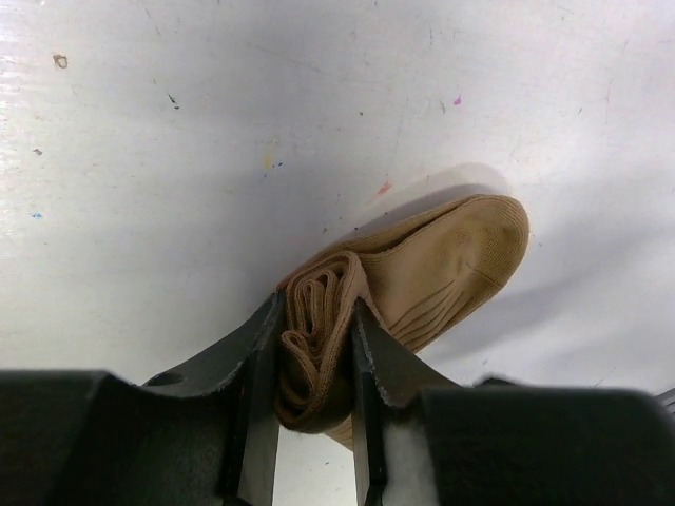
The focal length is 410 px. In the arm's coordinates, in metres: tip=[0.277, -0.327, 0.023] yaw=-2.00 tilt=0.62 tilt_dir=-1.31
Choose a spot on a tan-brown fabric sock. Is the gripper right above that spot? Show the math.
Tan-brown fabric sock: pixel (429, 269)
Where the gripper would land: (319, 304)
Gap right in the picture ≈ 0.052 m
Gap up in the picture ≈ 0.000 m
Picture right, in the arm's axes = (cos(yaw), sin(yaw)) = (cos(-2.00), sin(-2.00)) = (-0.416, -0.909)
Picture up, in the arm's axes = (-sin(yaw), cos(yaw)) = (0.909, -0.416)
Move = gap right · picture right + gap up · picture up = 0.052 · (-0.416, -0.909) + 0.000 · (0.909, -0.416) = (-0.022, -0.047) m
New position = tip + move = (0.277, -0.327) + (-0.022, -0.047) = (0.255, -0.374) m
Distance to move = √((-0.022)² + (-0.047)²) = 0.052 m
Lined up (within 0.02 m)? 0.052 ≥ 0.02, so no
